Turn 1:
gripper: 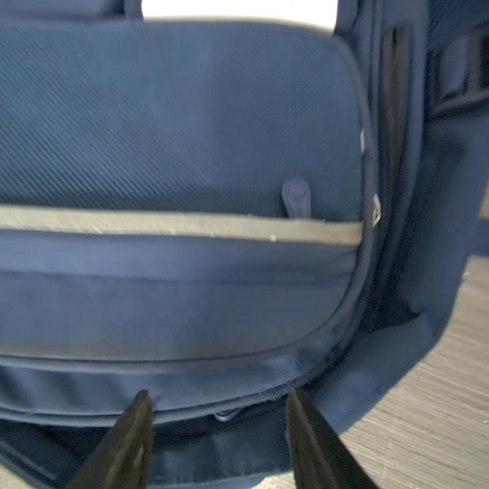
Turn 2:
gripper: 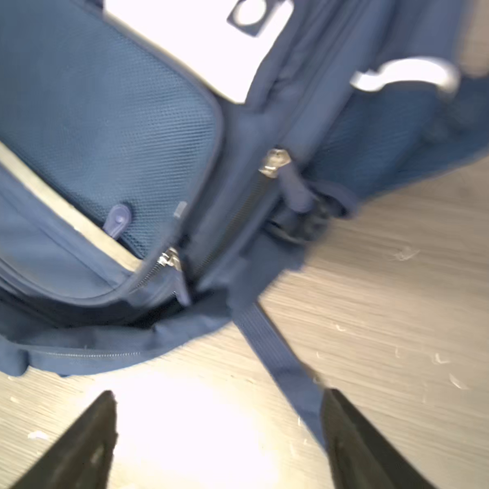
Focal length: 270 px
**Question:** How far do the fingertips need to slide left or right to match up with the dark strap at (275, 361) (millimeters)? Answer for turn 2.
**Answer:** Right 35 millimetres

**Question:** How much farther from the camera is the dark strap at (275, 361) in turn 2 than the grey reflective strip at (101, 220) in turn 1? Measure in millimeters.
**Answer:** 97 millimetres

